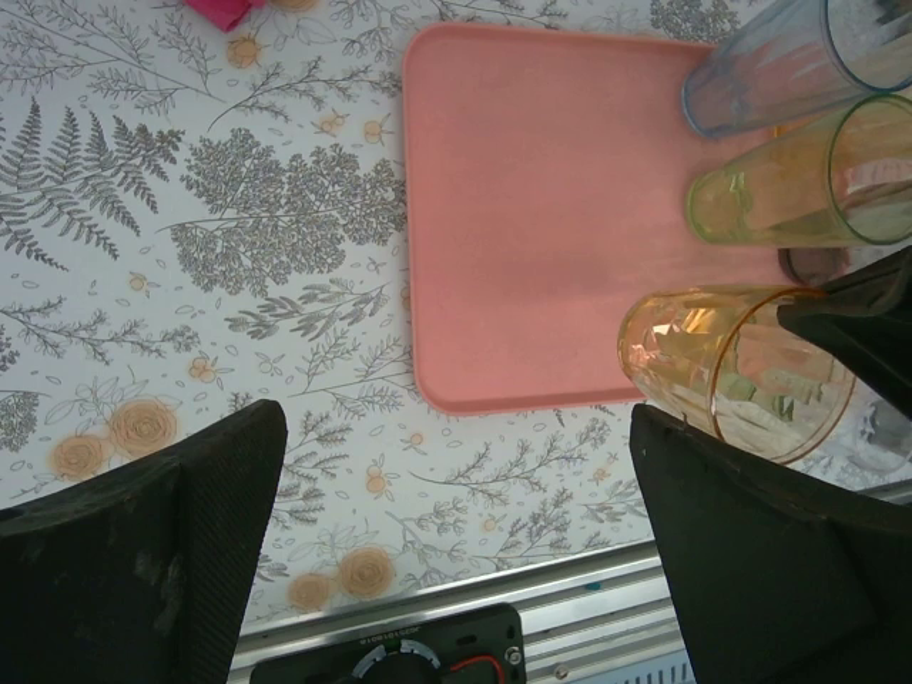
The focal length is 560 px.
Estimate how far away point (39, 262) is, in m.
0.337
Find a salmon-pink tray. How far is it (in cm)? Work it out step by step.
Pixel: (556, 156)
Endpoints: (588, 35), (602, 402)
Apparent span = √((602 - 588)² + (402 - 35)²) = 367 px
Real span ≈ 27.4 cm
Distance = focal length × real span / apparent span = 560 × 27.4 / 367 = 41.8 cm
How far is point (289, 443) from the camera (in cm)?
38.2
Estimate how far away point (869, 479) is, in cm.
51.1
